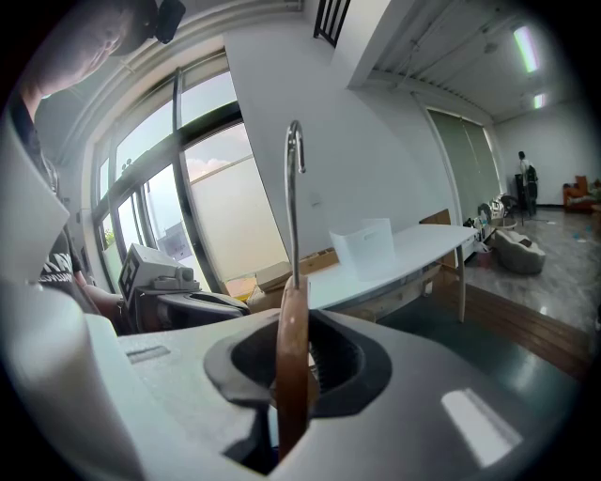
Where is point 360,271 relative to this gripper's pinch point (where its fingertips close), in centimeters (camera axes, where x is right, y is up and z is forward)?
(28.2, -9.5, 51.9)

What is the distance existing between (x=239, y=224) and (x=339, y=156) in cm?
123.6

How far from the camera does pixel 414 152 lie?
4.057 ft

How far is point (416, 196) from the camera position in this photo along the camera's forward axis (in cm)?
128.6

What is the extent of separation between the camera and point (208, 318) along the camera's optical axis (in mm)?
109

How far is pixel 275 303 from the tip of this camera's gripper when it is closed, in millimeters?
918

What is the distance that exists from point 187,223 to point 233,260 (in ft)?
2.28

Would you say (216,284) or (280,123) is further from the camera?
(216,284)

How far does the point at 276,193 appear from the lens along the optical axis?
115.1 cm

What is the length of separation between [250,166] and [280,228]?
0.87 metres

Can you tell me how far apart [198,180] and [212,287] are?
128.3 centimetres

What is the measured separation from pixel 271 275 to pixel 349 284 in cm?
57.0

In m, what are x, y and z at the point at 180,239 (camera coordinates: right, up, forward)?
(-1.444, 0.003, 1.401)

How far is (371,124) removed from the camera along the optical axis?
1164mm

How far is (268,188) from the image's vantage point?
3.740ft

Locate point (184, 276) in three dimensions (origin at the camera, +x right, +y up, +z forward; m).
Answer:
(-0.168, -0.054, 0.167)

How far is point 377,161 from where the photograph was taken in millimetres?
1209

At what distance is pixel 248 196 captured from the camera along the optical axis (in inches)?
57.93

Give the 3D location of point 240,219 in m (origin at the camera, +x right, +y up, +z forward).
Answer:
(-0.665, 0.221, 1.486)

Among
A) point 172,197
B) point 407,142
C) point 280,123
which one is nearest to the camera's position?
point 280,123

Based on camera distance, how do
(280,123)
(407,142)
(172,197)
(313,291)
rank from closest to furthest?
(313,291), (280,123), (407,142), (172,197)

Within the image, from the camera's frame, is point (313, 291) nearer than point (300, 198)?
Yes

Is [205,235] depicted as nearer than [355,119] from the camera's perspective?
No

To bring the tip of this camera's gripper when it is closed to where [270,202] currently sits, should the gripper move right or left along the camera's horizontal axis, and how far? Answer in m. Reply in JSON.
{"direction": "left", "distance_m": 0.246}

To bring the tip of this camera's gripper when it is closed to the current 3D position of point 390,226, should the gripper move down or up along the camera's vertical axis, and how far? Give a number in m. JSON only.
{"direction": "up", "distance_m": 0.110}

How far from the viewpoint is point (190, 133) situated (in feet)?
4.20

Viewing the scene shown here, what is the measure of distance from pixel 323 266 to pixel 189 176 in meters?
1.87
